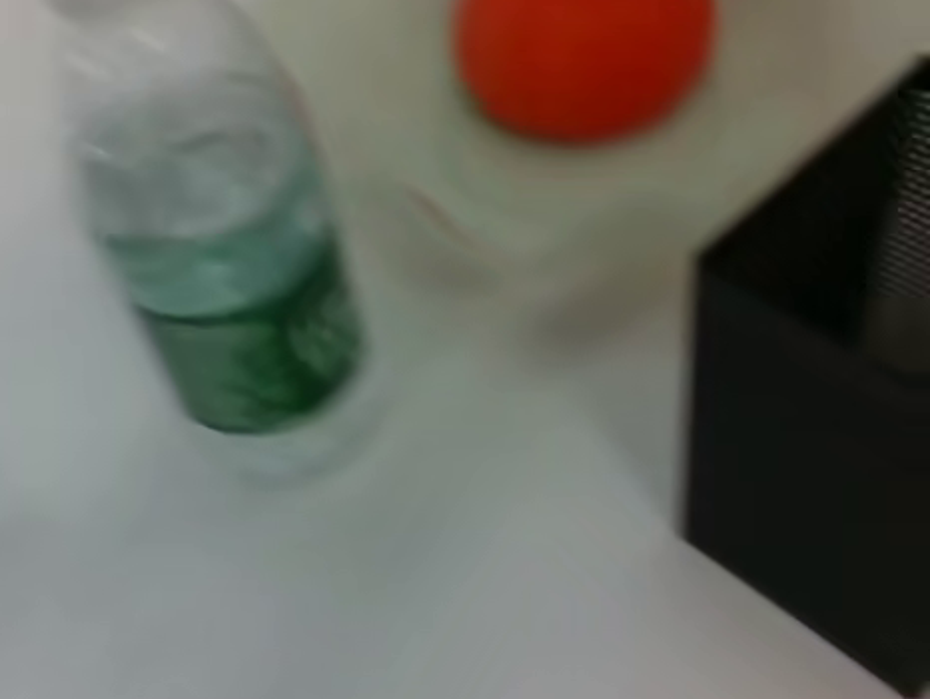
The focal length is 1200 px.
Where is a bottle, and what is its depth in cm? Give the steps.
Position in the image: (204, 198)
Endpoints: (100, 245), (326, 186)
Span in the image = √((326 - 100)² + (245 - 186)²) = 234 px
True span ≈ 5.7 cm
Distance = focal length × true span / span in the image = 1200 × 5.7 / 234 = 29.2 cm
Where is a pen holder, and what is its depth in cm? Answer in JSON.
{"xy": [807, 492], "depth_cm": 25.6}
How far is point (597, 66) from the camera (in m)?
0.37
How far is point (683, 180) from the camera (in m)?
0.39
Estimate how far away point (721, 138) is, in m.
0.39
